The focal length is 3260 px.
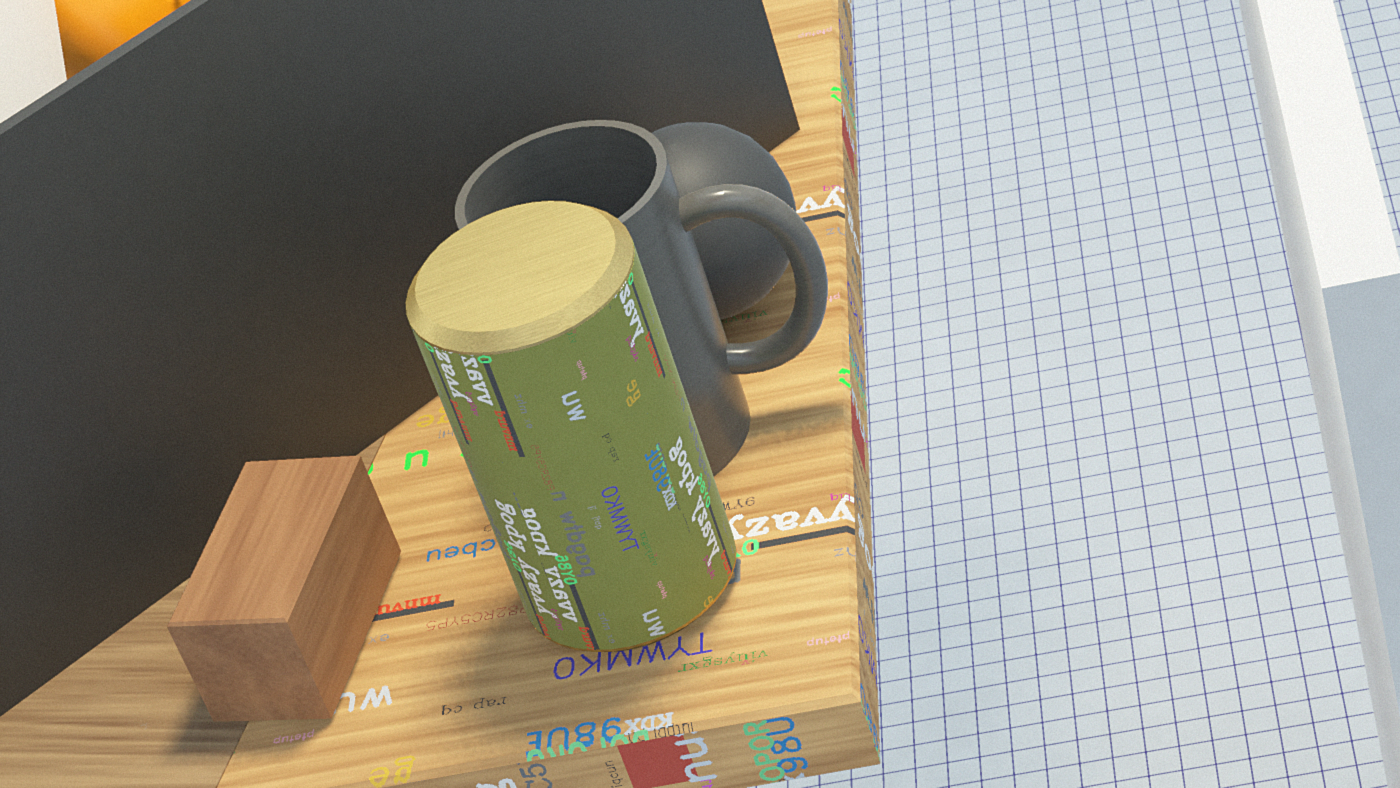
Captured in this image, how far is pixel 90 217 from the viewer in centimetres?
96.3

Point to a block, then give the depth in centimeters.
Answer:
[286,590], 94.7 centimeters

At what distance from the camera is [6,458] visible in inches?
38.31

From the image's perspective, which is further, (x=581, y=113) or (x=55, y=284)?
(x=581, y=113)

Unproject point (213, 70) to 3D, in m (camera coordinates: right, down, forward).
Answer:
(-0.145, -0.097, 0.973)

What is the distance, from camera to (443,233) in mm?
1052

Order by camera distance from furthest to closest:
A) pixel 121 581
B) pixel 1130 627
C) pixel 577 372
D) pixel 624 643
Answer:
pixel 1130 627 > pixel 121 581 > pixel 624 643 > pixel 577 372

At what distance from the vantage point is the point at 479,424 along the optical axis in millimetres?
902

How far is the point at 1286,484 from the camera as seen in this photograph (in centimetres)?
189.2

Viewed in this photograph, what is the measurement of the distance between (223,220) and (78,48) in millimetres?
103

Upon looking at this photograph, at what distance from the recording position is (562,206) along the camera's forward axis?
36.16 inches

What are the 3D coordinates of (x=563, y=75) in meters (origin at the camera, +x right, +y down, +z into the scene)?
(-0.045, -0.104, 1.062)

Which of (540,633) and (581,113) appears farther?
(581,113)

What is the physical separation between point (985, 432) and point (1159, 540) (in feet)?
0.523

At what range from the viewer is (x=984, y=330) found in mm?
2078

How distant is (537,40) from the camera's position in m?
1.050

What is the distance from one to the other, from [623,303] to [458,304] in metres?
0.046

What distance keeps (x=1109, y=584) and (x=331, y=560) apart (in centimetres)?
96.5
